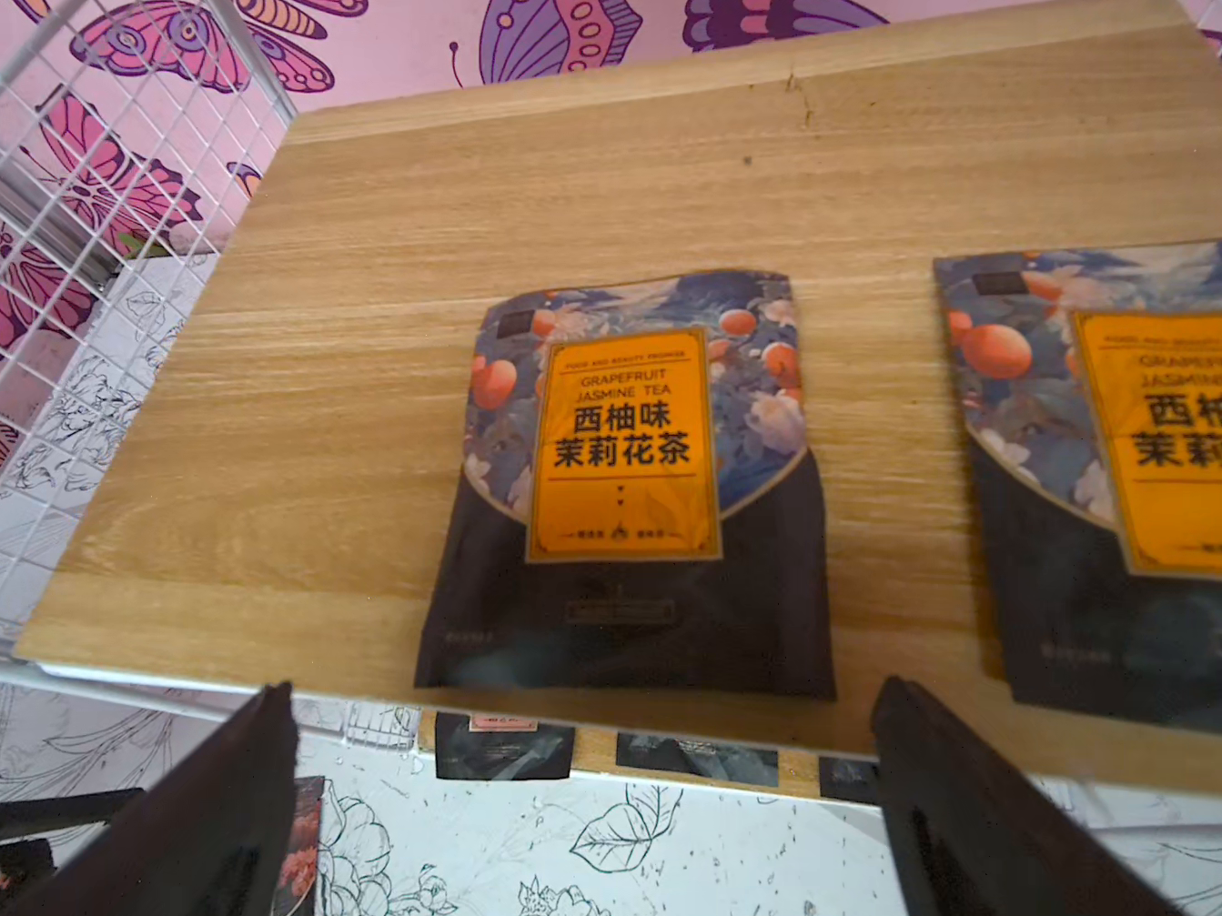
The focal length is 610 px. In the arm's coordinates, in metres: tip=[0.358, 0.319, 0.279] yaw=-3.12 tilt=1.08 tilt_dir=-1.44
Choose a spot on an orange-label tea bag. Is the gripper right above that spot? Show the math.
Orange-label tea bag: at (627, 446)
Going straight down, the gripper lands at: (603, 734)
Error right in the picture: about 0.006 m
Error up in the picture: about 0.050 m
Picture right, in the arm's axes = (cos(yaw), sin(yaw)) = (cos(-3.12), sin(-3.12)) = (-1.000, -0.022)
Picture up, in the arm's axes = (-sin(yaw), cos(yaw)) = (0.022, -1.000)
Move = error right * picture right + error up * picture up = 0.006 * (-1.000, -0.022) + 0.050 * (0.022, -1.000) = (-0.005, -0.050) m
Target = tip + move = (0.358, 0.319) + (-0.005, -0.050) = (0.353, 0.269) m
Length of the move = sqrt((-0.005)^2 + (-0.050)^2) = 0.050 m
Lined up (within 0.02 m)? 0.050 >= 0.02, so no
